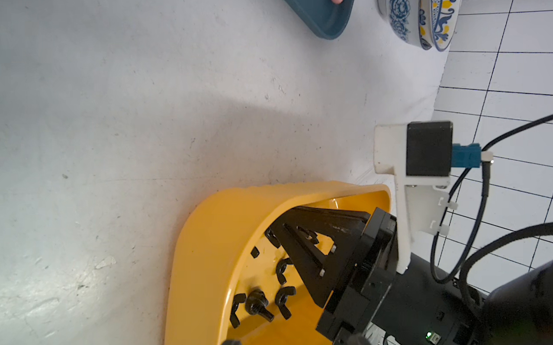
Camera-to-surface at (236,204) range? Report lengths in metres. Leave out the unit.
0.171
How far away does the surface at (63,292) sit from the point where this was shot? Report lengths in metres. Leave out the unit.
0.143
Which is farther away in this picture, the surface at (8,176) or the surface at (274,270)?
surface at (274,270)
